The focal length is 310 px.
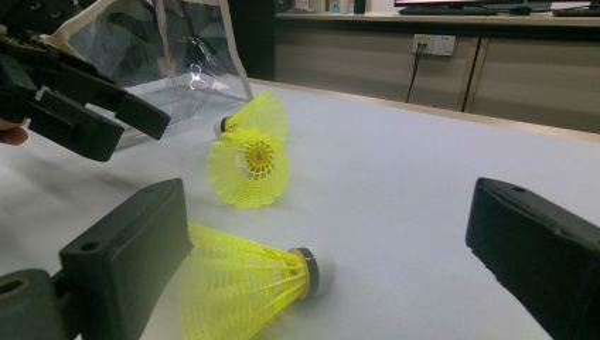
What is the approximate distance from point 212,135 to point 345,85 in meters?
1.576

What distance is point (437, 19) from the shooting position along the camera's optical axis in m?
1.415

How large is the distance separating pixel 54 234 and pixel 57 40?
0.494 ft

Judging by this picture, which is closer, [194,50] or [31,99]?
[31,99]

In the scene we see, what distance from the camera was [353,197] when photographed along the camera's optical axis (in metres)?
0.256

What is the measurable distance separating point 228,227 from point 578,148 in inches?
14.74

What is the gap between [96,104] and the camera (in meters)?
0.237

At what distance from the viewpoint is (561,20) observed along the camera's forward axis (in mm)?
1160

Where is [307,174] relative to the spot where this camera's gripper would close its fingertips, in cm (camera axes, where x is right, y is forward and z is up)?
(-0.1, 17.7, 0.1)

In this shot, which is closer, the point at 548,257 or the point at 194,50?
the point at 548,257

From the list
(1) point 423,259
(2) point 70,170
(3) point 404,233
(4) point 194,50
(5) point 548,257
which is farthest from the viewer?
(4) point 194,50

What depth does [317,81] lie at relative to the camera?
1.938 metres

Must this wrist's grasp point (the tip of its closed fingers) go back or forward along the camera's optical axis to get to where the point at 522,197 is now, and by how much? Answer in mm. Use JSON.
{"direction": "back", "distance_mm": 39}

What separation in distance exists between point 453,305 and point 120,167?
308 millimetres

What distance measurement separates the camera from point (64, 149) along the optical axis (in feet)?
1.135

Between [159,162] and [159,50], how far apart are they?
0.509ft

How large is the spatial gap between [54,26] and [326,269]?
24.6 centimetres

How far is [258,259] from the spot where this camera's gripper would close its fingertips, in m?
0.054

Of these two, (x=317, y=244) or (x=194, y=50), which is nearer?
(x=317, y=244)

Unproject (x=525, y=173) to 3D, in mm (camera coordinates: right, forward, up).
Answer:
(212, 286, -4)

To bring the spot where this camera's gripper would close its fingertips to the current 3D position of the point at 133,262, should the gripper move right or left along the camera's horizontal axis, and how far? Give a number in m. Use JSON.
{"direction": "left", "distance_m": 0.041}

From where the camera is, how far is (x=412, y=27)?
1494mm

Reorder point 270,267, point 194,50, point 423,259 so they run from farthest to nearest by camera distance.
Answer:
point 194,50 → point 423,259 → point 270,267

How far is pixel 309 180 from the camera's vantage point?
0.923 feet

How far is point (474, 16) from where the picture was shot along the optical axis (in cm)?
133.7

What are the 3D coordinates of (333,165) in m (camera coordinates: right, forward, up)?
(0.034, 0.307, 0.004)

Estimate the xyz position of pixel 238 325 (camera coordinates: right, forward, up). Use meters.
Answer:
(-0.024, 0.121, -0.062)
